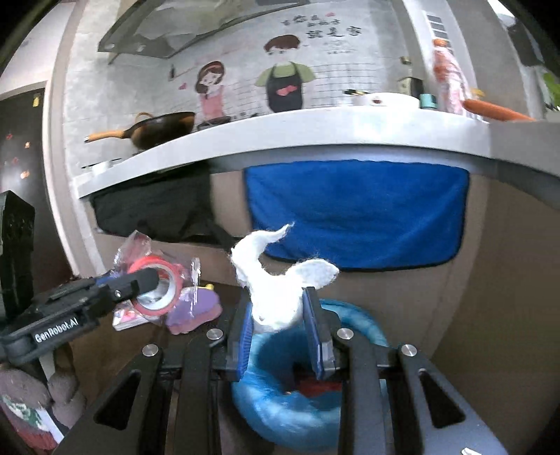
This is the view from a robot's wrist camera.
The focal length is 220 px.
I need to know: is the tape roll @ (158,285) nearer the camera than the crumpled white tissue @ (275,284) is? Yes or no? No
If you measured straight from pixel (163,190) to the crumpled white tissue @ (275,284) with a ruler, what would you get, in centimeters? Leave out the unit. 44.0
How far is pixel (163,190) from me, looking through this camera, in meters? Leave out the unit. 0.439
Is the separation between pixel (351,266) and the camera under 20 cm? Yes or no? No
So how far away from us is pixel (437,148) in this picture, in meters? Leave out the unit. 0.213
